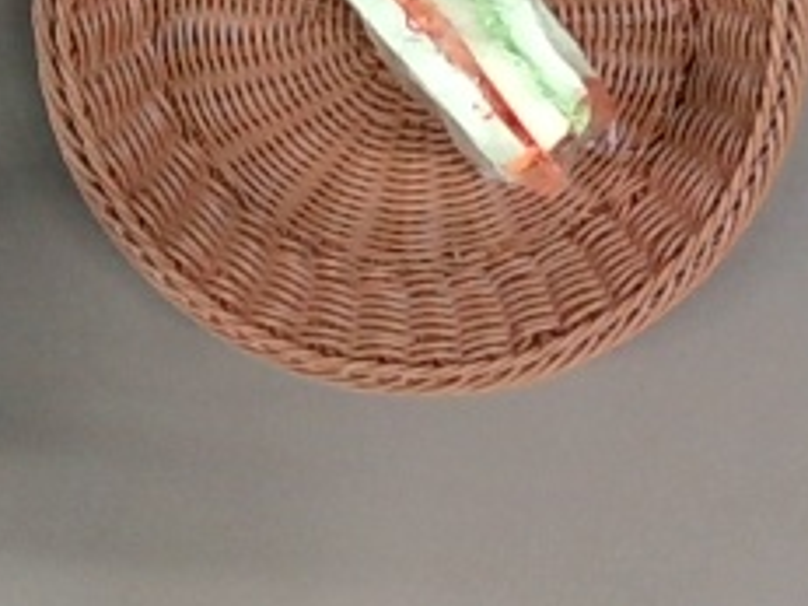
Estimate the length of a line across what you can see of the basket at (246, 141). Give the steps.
Physical size ≈ 28.9 cm
Opposite edges: (36, 10), (806, 10)
Size in the image = 806 - 36 = 770 px
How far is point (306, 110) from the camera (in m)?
0.567
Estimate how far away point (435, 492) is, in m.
0.658
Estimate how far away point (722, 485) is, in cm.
65.4
